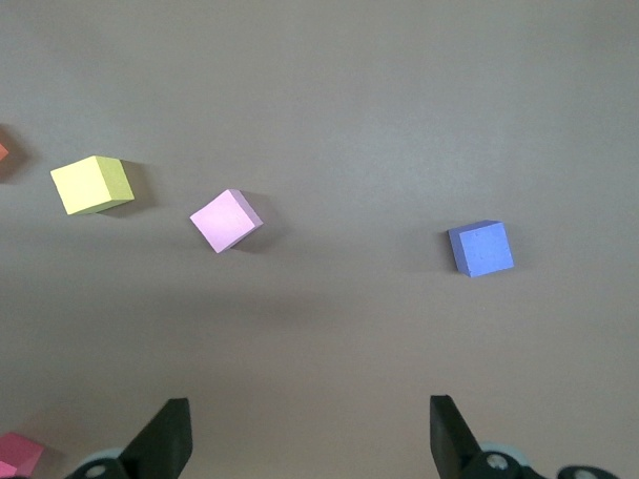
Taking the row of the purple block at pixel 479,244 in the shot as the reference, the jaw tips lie below it.
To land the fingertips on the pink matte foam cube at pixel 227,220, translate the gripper 5 inches left, 2 inches up and 14 inches forward.
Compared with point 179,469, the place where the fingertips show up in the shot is higher.
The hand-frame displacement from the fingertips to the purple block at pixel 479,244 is 8 inches right, 1 inch up and 14 inches forward.
